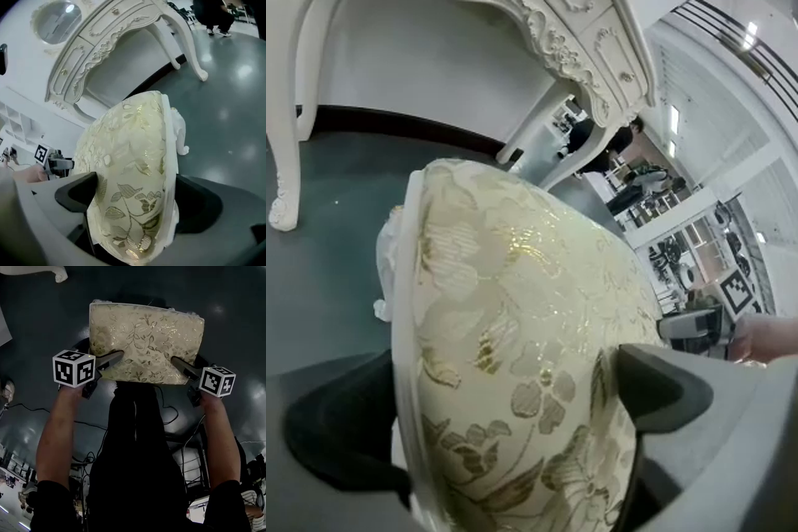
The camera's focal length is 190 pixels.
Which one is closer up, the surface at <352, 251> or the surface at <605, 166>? The surface at <352, 251> is closest.
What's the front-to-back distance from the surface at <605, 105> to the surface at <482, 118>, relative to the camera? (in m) Approximately 0.299 meters.
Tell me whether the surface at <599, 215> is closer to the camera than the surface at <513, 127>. No.
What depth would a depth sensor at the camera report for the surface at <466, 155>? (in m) 0.842 meters or so.
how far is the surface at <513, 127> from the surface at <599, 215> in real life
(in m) I get 1.416 meters.
